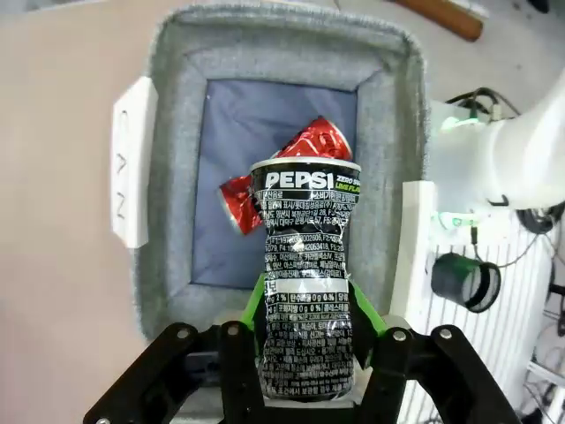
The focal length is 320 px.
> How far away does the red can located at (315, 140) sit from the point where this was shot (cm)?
around 27.6 cm
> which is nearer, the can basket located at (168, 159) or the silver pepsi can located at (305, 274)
the silver pepsi can
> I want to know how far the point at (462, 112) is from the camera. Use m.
around 0.463 m
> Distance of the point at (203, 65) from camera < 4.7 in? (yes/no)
no
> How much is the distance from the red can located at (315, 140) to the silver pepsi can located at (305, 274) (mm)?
around 175 mm
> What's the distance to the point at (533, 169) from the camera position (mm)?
around 251 mm
